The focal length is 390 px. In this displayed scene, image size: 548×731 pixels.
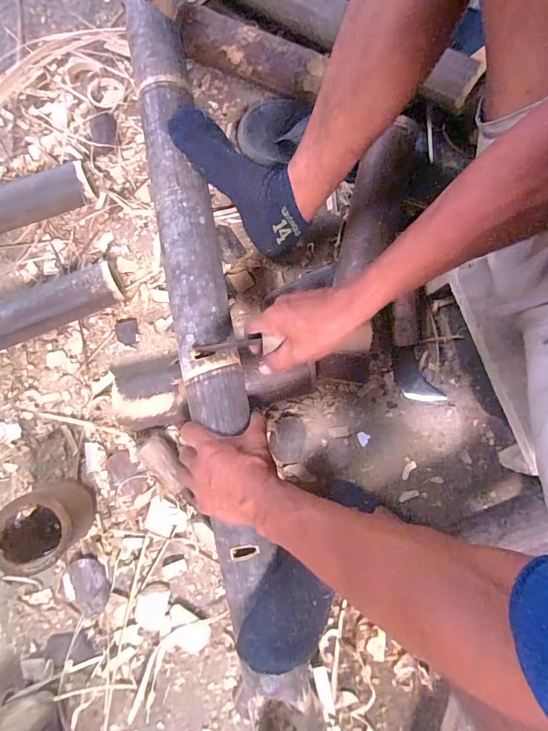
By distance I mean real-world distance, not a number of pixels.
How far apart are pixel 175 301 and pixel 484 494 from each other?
51.3cm

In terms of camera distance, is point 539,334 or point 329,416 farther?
point 329,416

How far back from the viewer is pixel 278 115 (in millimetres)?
580

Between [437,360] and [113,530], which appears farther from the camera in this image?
[437,360]

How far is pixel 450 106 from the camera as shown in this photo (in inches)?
21.22

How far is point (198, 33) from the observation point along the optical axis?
568 millimetres

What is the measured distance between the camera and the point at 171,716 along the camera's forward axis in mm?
536

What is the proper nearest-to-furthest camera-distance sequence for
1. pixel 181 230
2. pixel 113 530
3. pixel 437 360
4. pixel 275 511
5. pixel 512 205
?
pixel 512 205 → pixel 275 511 → pixel 181 230 → pixel 113 530 → pixel 437 360

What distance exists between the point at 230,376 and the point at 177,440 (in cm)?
14.1

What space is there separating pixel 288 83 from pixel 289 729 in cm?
88.4

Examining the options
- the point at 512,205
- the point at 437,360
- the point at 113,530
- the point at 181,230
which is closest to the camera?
the point at 512,205

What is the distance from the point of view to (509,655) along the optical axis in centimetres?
25.1

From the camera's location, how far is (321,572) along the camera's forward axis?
35.4 centimetres

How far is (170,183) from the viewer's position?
49.5cm

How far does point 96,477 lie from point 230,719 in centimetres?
35.7

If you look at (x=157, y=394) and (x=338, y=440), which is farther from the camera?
(x=338, y=440)

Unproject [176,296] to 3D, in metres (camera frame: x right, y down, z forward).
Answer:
(-0.127, -0.091, 0.496)

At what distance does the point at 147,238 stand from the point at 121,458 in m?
0.338

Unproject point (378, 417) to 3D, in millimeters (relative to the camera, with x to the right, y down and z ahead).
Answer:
(152, 73, 601)

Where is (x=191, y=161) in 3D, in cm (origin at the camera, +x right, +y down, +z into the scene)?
(-11.1, -27.2, 49.7)

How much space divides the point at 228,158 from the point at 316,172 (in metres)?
0.125

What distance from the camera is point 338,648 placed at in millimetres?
568

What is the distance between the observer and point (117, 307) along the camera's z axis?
579mm
